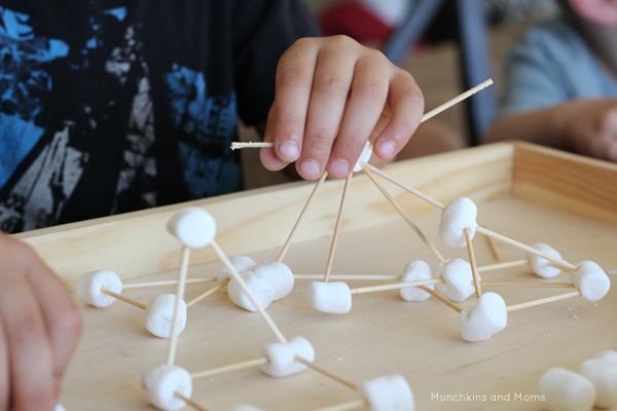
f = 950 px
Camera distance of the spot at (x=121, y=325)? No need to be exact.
Along the camera's viewing axis, the spot at (x=121, y=325) is 31 cm out.

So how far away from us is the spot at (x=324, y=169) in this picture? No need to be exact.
From the viewpoint of this photo, the spot at (x=324, y=169) is 33 cm away.

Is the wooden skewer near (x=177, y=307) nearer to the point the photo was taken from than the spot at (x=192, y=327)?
yes

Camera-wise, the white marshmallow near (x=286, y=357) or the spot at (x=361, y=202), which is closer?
Measured from the camera, the closer of the white marshmallow near (x=286, y=357) and the spot at (x=361, y=202) is the white marshmallow near (x=286, y=357).

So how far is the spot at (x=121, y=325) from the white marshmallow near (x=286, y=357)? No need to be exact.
As the crow flies, the spot at (x=121, y=325) to the white marshmallow near (x=286, y=357) is 7 cm.

